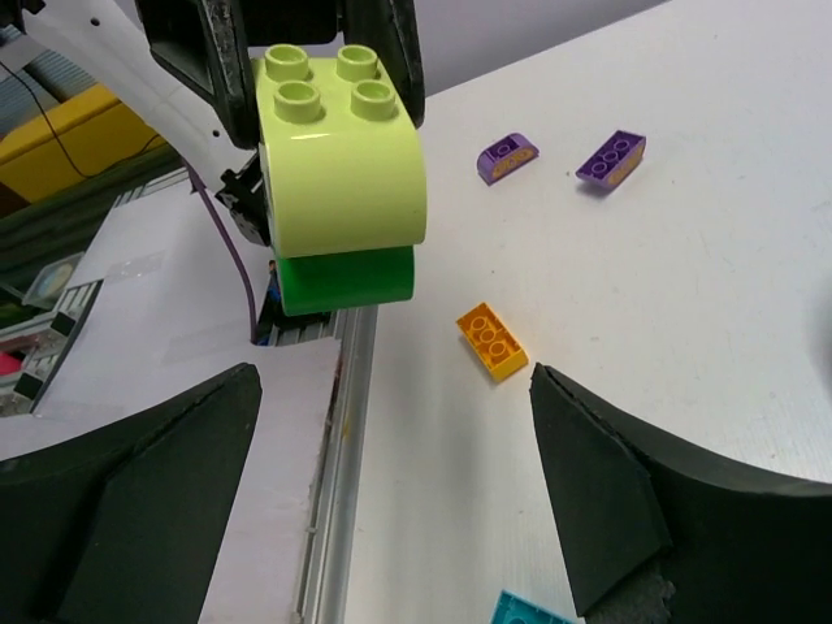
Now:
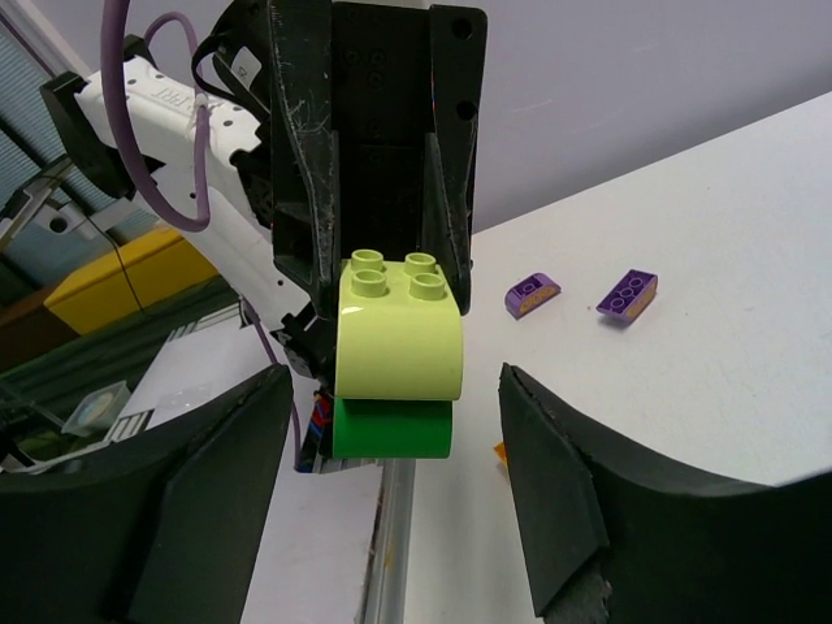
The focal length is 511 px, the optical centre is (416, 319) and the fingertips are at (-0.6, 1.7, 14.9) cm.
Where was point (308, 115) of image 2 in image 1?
out of view
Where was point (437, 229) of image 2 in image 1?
[373, 6]
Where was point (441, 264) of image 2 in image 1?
[384, 62]
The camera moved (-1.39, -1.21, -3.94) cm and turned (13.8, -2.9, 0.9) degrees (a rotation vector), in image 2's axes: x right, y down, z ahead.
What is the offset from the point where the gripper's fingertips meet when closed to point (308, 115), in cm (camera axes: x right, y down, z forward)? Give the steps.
In image 1: out of view, so can't triangulate
Estimated depth ~ 17.2 cm
Right of the camera = (x - centre x) * depth / focal length = (308 - 416) * 17.2 / 511 = -3.6 cm
Down from the camera = (y - centre y) * depth / focal length = (115 - 319) * 17.2 / 511 = -6.9 cm
Offset = (right, down, depth) - fingertips = (-3.6, -6.9, 17.2) - (-0.6, 1.7, 14.9) = (-3.0, -8.6, 2.3) cm
Would the fingertips close on that exact spot? no
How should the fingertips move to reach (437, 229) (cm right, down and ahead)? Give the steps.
In image 1: (373, 6)
Lens distortion: small
Corrected for the turn = (373, 6) rotated by (-13.8, 2.9, -0.9) degrees = (399, 157)
Disparity in y = 157 - 229 = -72 px
Pixels from centre = 157 - 319 = -162 px
Depth = (focal length * move down - pixels from centre * move ahead) / disparity = (511 * (-1.21) - (-162) * (-3.94)) / (-72) = (-618.31 - 638.28) / (-72) = -1256.59 / (-72) = 17.5 cm
Right of the camera = (x - centre x) * depth / focal length = (437 - 416) * 17.5 / 511 = 0.7 cm
Down from the camera = (y - centre y) * depth / focal length = (229 - 319) * 17.5 / 511 = -3.1 cm
Offset = (right, down, depth) - fingertips = (0.7, -3.1, 17.5) - (-0.6, 1.7, 14.9) = (1.3, -4.8, 2.6) cm
Would the fingertips close on that exact spot? no
